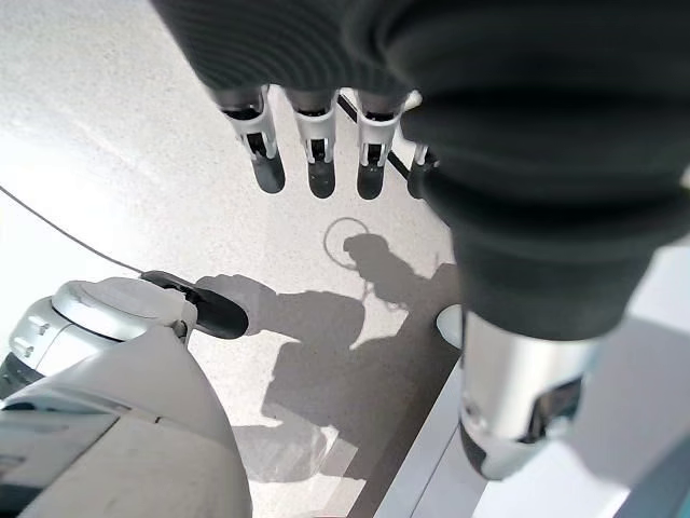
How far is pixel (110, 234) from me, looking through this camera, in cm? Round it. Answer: I'd say 57 cm.
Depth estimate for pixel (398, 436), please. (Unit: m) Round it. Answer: 0.83 m, roughly.
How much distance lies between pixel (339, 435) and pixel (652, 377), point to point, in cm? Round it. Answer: It comes to 58 cm.
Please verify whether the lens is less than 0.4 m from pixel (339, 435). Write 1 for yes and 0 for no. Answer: 0
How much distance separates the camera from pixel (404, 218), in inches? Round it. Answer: That's 32 in.
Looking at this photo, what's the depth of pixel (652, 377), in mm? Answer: Maybe 447 mm.
